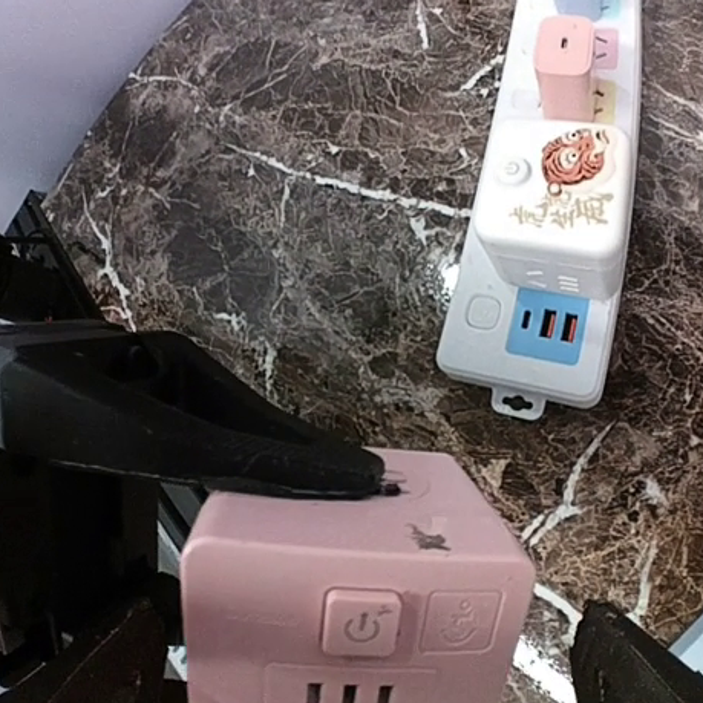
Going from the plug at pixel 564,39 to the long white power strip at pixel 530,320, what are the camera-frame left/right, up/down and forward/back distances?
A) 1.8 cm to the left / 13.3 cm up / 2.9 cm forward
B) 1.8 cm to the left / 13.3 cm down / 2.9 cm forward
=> B
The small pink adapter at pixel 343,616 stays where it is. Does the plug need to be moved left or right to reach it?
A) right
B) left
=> B
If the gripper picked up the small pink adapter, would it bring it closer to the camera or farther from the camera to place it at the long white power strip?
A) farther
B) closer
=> A
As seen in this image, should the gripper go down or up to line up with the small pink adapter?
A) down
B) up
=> B
